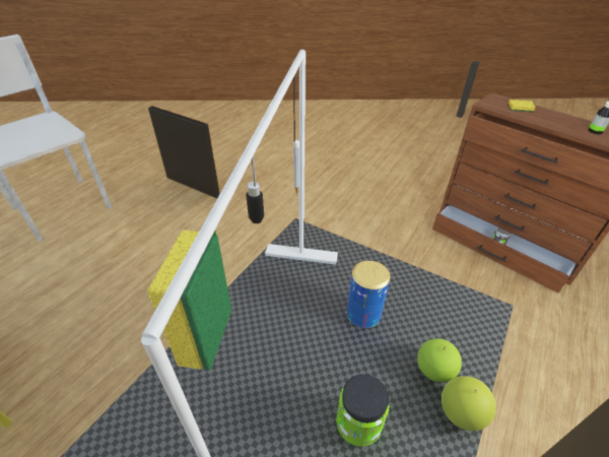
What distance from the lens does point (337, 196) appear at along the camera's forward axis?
2.34 metres

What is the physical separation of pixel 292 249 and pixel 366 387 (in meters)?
0.39

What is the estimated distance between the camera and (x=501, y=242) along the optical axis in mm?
1927

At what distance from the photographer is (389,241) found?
204.7 cm

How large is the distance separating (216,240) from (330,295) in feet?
1.71

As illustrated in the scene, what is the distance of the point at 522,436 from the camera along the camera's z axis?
4.320ft

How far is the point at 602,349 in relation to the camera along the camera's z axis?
1.57 m

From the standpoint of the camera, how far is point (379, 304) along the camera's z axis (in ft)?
2.24

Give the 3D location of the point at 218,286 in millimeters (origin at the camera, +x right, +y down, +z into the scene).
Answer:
(-70, 48, 315)

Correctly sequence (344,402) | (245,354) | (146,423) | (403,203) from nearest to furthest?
(344,402) < (146,423) < (245,354) < (403,203)

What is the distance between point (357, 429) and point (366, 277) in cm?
23.6

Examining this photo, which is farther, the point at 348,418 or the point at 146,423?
the point at 146,423

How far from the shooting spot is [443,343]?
63.4cm

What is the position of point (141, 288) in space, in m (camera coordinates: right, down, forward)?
(-0.757, 0.282, 1.788)

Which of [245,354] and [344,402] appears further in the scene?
[245,354]

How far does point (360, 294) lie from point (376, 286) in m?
0.03

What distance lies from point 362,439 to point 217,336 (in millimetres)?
345

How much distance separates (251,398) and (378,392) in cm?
21.5

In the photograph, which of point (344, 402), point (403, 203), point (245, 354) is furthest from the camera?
point (403, 203)

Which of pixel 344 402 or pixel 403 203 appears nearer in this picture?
pixel 344 402

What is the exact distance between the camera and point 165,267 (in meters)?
0.27

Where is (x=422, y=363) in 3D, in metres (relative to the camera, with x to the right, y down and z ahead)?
(0.195, 0.222, 0.631)

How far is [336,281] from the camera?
0.81 m
